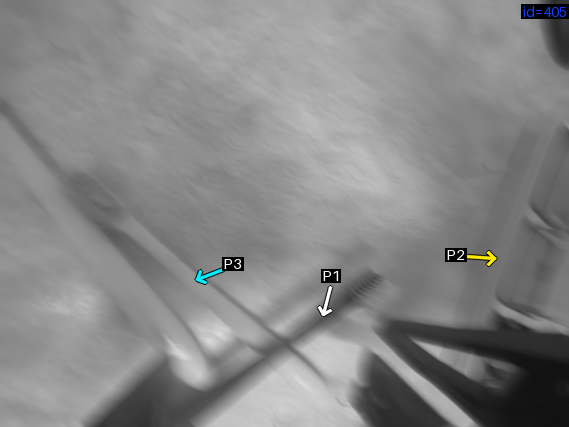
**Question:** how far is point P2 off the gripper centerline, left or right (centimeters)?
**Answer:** 18.8 to the right

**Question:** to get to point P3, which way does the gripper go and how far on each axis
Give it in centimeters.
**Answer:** 3.4 to the left, 1.6 up, 2.6 forward

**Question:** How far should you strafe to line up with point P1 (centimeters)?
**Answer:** 3.0 to the right

